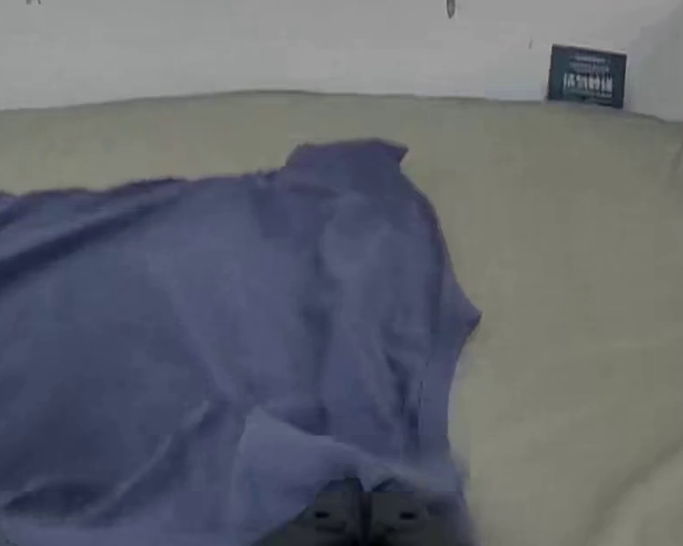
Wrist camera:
(1) At what distance from the camera does point x=358, y=164 appear?
Solution: 47.7 centimetres.
(2) At what distance from the camera does point x=508, y=507 appear?
Solution: 22.1 centimetres.
(3) At what distance from the camera does point x=569, y=337 appear?
Solution: 32.0 centimetres.
(4) At what distance from the camera does point x=144, y=42 appear?
Solution: 99.9 centimetres.
(5) At what distance from the camera does point x=573, y=510 appear?
Solution: 21.5 centimetres.
(6) At what distance from the camera does point x=124, y=160 appear?
Solution: 63.7 centimetres.
